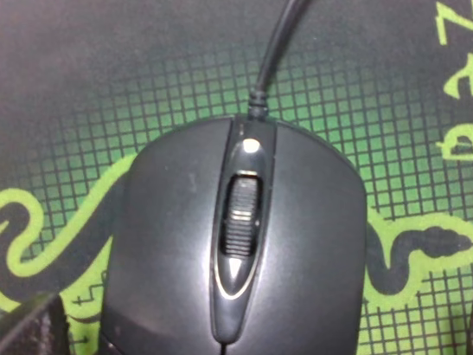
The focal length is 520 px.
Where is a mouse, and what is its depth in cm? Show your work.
Position in the image: (234, 280)
Endpoints: (125, 187), (366, 197)
Apparent span = √((366 - 125)² + (197 - 187)²) = 241 px
Physical span ≈ 5.6 cm
Depth = focal length × physical span / apparent span = 520 × 5.6 / 241 = 12.1 cm
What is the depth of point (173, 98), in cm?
13.7
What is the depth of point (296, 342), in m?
0.109
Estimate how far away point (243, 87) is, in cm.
13.6
